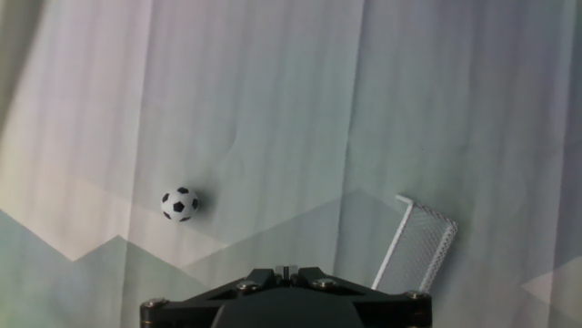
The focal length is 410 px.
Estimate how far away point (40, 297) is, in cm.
42.6
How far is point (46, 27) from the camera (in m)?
0.427
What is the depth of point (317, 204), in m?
0.427
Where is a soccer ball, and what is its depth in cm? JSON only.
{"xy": [178, 199], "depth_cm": 39.5}
